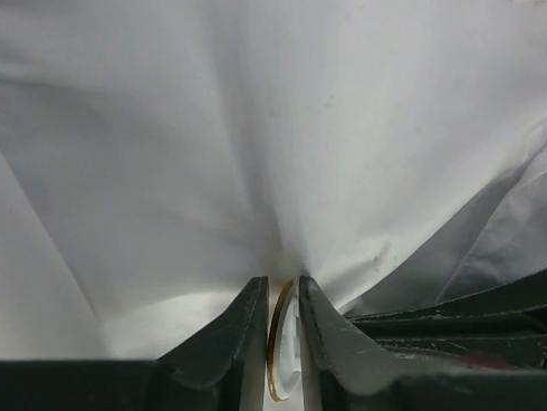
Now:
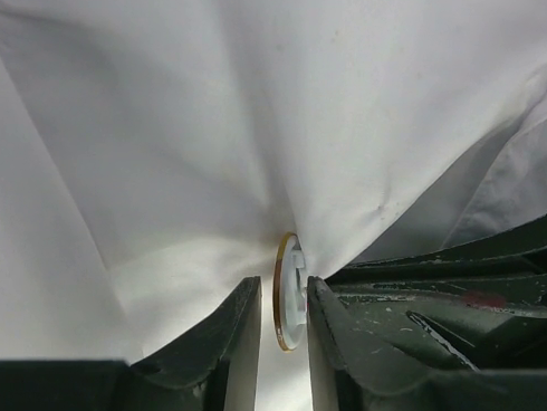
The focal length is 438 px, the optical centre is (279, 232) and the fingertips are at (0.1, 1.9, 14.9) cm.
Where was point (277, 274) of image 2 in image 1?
[275, 324]
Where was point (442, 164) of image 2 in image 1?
[442, 217]
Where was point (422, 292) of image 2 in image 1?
[422, 350]
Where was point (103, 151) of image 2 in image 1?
[97, 208]
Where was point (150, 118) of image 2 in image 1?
[145, 175]
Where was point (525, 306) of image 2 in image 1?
[527, 370]
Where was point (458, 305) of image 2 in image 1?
[458, 365]
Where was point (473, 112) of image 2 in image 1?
[474, 165]
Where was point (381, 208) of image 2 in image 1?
[377, 259]
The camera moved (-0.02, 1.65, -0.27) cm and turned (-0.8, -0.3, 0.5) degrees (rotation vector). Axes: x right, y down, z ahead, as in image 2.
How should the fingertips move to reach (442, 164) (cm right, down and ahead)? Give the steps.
In image 1: (442, 217)
Lens distortion: small
With the camera's turn undone = (442, 217) rotated by (0.8, 0.3, -0.5) degrees = (445, 209)
Parallax in y = 209 - 164 = 45 px
Pixels from centre = 209 - 232 = -23 px
Depth = (focal length × move down - pixels from centre × move ahead) / parallax = (438 × 1.65 - (-23) × (-0.27)) / 45 = (722.7 - 6.21) / 45 = 716.49 / 45 = 15.9 cm
Right of the camera = (x - centre x) × depth / focal length = (442 - 279) × 15.9 / 438 = 5.9 cm
Down from the camera = (y - centre y) × depth / focal length = (164 - 232) × 15.9 / 438 = -2.5 cm
From the fingertips = (right, down, depth) - fingertips = (5.9, -2.5, 15.9) - (0.1, 1.9, 14.9) = (5.8, -4.4, 1.0) cm
Between the fingers? no
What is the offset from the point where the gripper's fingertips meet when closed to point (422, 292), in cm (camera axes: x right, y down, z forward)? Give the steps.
In image 1: (422, 350)
Lens distortion: small
With the camera's turn undone = (422, 350) rotated by (0.8, 0.3, -0.5) degrees = (425, 342)
Parallax in y = 342 - 292 = 50 px
Pixels from centre = 342 - 232 = 110 px
Depth = (focal length × move down - pixels from centre × move ahead) / parallax = (438 × 1.65 - 110 × (-0.27)) / 50 = (722.7 - (-29.7)) / 50 = 752.4 / 50 = 15.0 cm
Right of the camera = (x - centre x) × depth / focal length = (422 - 279) × 15.0 / 438 = 4.9 cm
Down from the camera = (y - centre y) × depth / focal length = (292 - 232) × 15.0 / 438 = 2.1 cm
From the fingertips = (right, down, depth) - fingertips = (4.9, 2.1, 15.0) - (0.1, 1.9, 14.9) = (4.8, 0.2, 0.1) cm
Between the fingers? maybe
